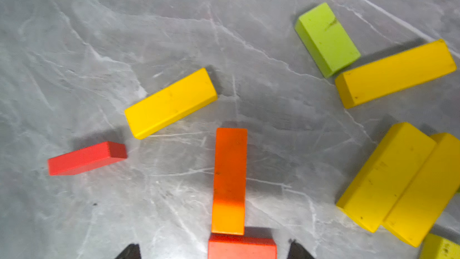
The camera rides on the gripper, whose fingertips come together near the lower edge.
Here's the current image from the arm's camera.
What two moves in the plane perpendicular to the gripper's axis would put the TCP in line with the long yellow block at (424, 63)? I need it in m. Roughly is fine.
0.19 m right; 0.08 m up
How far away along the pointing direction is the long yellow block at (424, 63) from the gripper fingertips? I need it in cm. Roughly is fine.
12 cm
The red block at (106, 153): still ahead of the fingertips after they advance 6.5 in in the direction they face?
no
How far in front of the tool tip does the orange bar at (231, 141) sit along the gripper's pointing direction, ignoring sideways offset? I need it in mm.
96 mm
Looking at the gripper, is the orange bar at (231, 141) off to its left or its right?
right
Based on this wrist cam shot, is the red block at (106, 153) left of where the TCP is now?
yes
